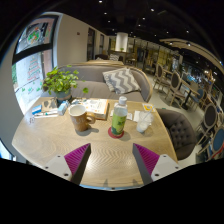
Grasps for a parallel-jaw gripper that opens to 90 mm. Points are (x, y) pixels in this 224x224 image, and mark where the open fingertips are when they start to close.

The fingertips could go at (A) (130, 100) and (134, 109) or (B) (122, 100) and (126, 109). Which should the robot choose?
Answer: B

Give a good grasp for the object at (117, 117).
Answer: [[114, 102], [128, 108]]

